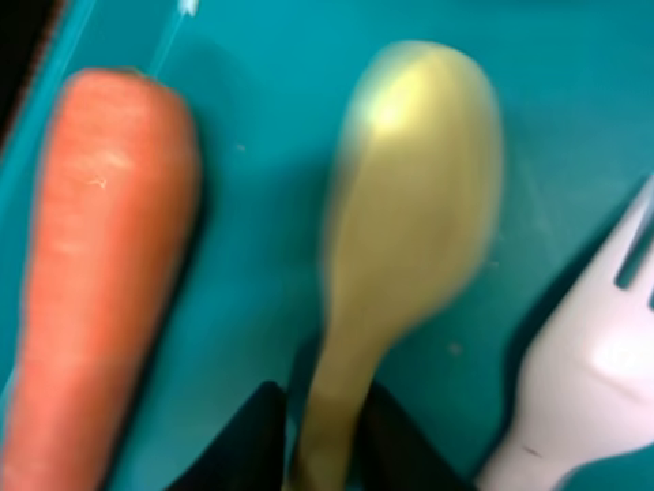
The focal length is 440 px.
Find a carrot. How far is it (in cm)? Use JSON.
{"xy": [113, 217], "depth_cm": 8.5}
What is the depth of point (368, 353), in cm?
9.1
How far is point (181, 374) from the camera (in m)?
0.105
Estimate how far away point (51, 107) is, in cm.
10.7
